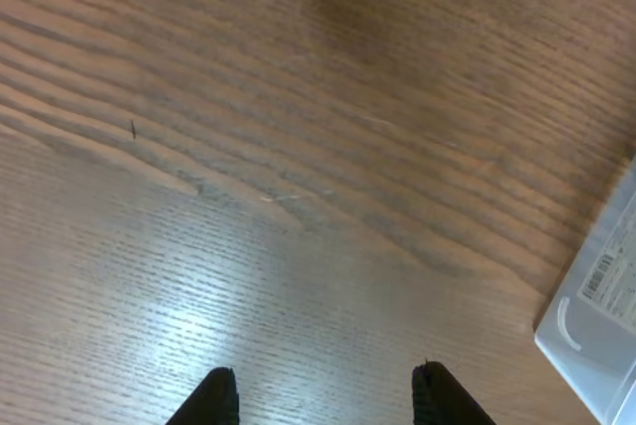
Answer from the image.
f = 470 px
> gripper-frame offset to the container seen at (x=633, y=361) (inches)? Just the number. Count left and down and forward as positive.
[-5.0, 3.0, 3.5]
